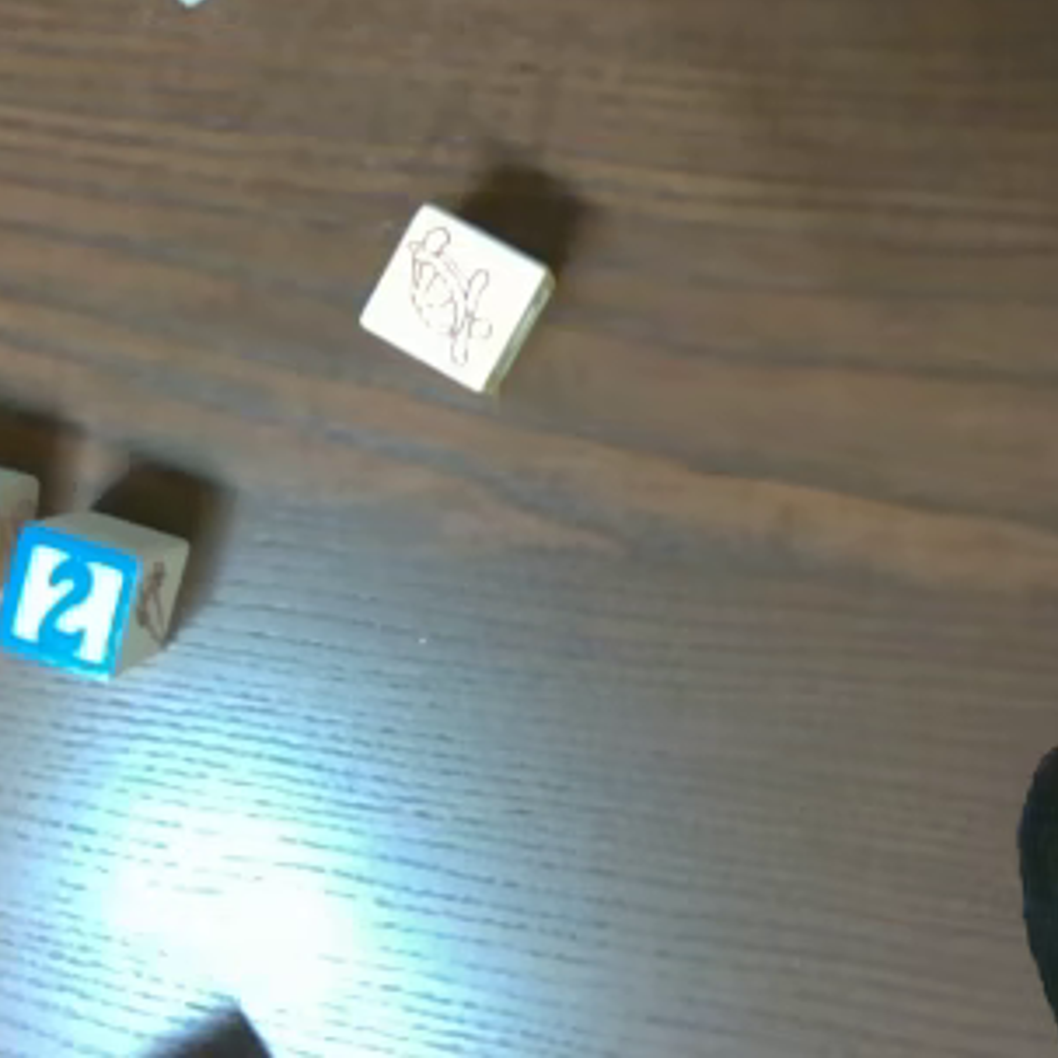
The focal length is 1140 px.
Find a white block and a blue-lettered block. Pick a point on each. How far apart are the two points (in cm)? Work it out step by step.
White block: at (459, 295), depth ≈ 23.8 cm
Blue-lettered block: at (96, 574), depth ≈ 25.2 cm
Offset in the image plane ≈ 10.1 cm
Depth offset = 25.2 - 23.8 = 1.4 cm
Straight-line distance = sqrt(offset in the image plane^2 + depth offset^2) = sqrt(10.1^2 + 1.4^2) = 10.2 cm
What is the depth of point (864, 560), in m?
0.254
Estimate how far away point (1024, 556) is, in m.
0.249
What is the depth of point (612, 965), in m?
0.265
